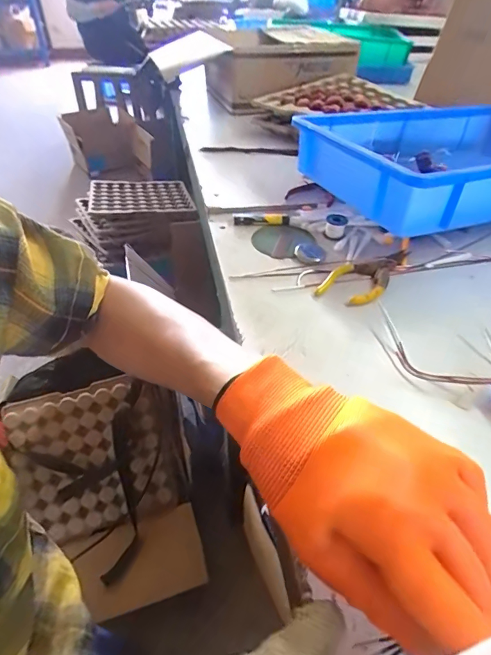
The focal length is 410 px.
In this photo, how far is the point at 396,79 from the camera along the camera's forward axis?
1321 mm

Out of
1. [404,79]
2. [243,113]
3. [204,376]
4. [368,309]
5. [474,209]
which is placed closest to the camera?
[204,376]

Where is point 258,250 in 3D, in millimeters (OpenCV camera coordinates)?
(17, -101, 535)

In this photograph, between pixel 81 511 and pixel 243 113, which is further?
pixel 243 113

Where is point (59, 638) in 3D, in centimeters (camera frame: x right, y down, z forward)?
(-16.5, 27.5, 36.3)

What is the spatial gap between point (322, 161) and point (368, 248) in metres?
0.14

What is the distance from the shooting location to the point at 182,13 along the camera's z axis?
7.416 ft

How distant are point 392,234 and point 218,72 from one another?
0.67 metres

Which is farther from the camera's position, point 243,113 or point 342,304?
point 243,113

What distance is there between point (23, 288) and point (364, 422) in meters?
0.25

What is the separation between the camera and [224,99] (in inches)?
38.42

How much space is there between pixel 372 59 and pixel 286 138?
770 mm

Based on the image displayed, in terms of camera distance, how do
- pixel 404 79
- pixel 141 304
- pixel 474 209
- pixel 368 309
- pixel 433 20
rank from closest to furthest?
pixel 141 304 < pixel 368 309 < pixel 474 209 < pixel 404 79 < pixel 433 20

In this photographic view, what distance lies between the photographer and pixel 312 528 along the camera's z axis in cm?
20.3

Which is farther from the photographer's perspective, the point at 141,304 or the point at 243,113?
the point at 243,113

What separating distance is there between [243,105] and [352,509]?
0.93m

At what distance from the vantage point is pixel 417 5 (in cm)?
141.3

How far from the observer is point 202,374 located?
28.3 centimetres

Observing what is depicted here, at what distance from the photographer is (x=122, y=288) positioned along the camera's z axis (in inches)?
15.00

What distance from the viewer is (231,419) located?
257 millimetres

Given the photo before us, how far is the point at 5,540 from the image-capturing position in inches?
10.90

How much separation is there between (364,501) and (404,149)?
26.86 inches

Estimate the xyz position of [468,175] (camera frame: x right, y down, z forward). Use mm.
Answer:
(240, -164, 441)
